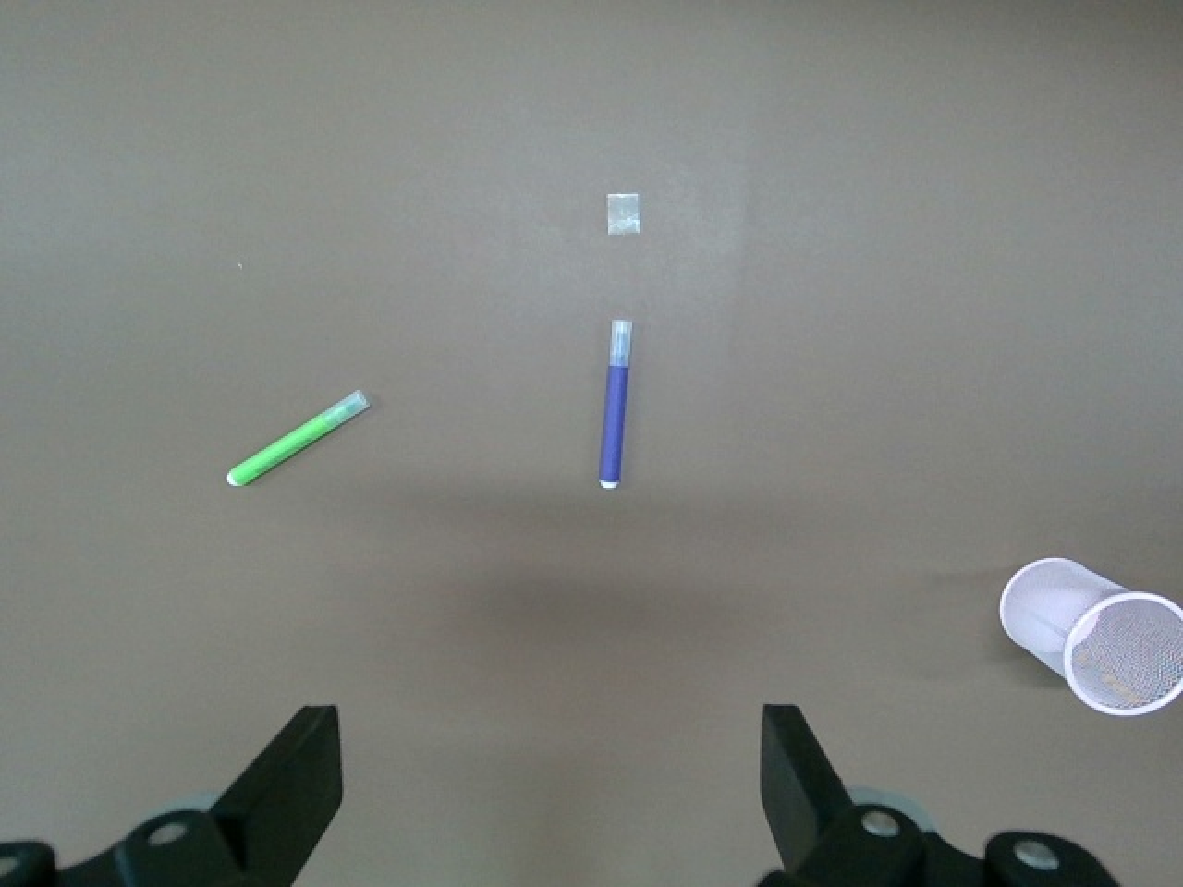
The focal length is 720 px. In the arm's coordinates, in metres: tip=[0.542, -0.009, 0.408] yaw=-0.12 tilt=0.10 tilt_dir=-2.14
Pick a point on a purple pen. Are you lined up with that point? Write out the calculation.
Purple pen: at (621, 328)
Where the gripper would land: (606, 439)
Error right in the picture: about 0.014 m
Error up in the picture: about 0.085 m
Picture right, in the arm's axes = (cos(yaw), sin(yaw)) = (cos(-0.12), sin(-0.12)) = (0.993, -0.120)
Picture up, in the arm's axes = (-sin(yaw), cos(yaw)) = (0.120, 0.993)
Move = error right * picture right + error up * picture up = 0.014 * (0.993, -0.120) + 0.085 * (0.120, 0.993) = (0.024, 0.083) m
Goal = tip + move = (0.542, -0.009) + (0.024, 0.083) = (0.566, 0.074) m
Distance to move = sqrt(0.024^2 + 0.083^2) = 0.086 m
Lined up (within 0.02 m)? 0.086 >= 0.02, so no
